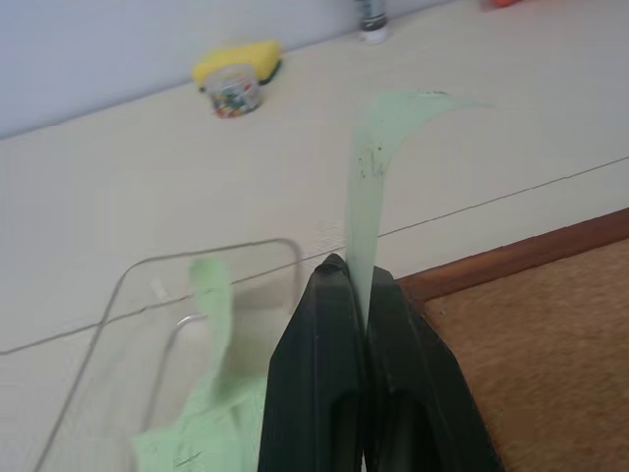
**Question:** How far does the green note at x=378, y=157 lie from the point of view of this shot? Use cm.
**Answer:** 7.7 centimeters

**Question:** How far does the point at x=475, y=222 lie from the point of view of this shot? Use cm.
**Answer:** 25.4 centimeters

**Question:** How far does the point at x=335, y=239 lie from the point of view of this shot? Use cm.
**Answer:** 27.4 centimeters

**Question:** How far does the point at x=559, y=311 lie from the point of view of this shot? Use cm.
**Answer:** 18.9 centimeters

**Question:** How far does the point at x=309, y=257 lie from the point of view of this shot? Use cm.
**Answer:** 26.7 centimeters

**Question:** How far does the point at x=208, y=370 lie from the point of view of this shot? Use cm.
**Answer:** 20.4 centimeters

